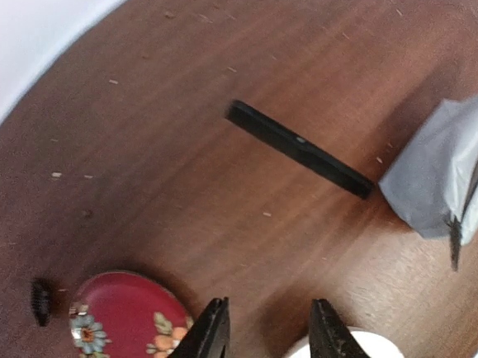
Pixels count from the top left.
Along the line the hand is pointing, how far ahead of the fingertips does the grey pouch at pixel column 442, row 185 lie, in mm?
100mm

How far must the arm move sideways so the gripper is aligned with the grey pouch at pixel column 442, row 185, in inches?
5.2in right

